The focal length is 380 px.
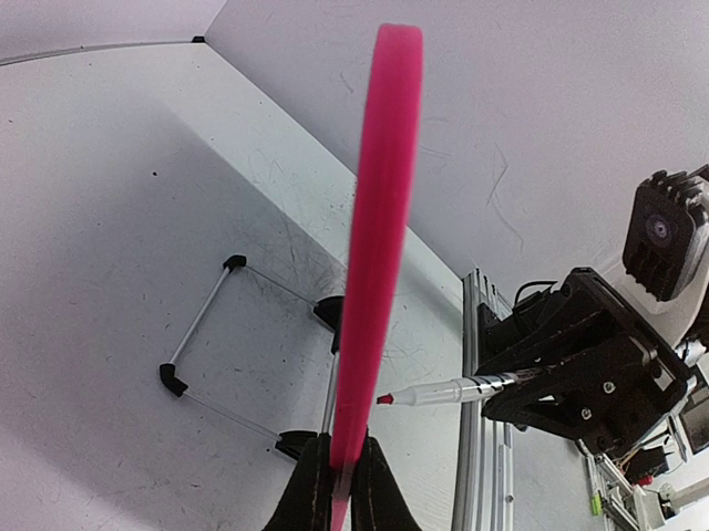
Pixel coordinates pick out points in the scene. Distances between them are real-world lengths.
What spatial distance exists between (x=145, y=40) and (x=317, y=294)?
0.529 meters

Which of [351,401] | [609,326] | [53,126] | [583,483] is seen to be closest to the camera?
[351,401]

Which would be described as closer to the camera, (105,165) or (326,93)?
(105,165)

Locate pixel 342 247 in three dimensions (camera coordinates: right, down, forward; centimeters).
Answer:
(-0.3, -1.5, 50.9)

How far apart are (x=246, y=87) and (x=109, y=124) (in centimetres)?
33.3

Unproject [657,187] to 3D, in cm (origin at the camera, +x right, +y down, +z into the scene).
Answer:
(13.1, -3.0, 11.8)

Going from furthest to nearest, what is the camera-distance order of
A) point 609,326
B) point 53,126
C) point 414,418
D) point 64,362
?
1. point 414,418
2. point 53,126
3. point 64,362
4. point 609,326

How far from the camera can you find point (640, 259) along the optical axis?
139 mm

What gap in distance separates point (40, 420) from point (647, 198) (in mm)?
338

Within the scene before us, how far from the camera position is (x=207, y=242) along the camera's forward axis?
1.143 ft

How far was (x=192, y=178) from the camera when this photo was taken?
0.385 m

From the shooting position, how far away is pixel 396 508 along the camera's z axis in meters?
0.061

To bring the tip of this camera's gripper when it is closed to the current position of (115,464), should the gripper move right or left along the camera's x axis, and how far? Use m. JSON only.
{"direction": "left", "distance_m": 0.142}

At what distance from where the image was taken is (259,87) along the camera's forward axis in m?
0.682

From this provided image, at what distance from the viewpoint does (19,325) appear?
0.181m

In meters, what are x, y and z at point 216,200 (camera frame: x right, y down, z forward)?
(-0.140, -0.063, 0.392)

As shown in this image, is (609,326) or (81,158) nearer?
(609,326)

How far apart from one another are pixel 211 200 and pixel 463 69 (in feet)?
1.581

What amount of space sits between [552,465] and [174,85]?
0.864 metres

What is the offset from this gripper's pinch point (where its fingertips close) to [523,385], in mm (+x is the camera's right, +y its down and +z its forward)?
(76, 3, 50)

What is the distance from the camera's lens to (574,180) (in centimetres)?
61.2

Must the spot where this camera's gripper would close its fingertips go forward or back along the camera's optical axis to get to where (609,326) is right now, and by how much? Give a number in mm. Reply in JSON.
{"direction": "forward", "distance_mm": 66}

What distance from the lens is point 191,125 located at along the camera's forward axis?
1.441 feet

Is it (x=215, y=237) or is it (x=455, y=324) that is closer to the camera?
(x=215, y=237)

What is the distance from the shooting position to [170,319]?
272 mm

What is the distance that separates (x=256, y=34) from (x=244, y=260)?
1.701ft

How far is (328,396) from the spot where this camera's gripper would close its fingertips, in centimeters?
25.0
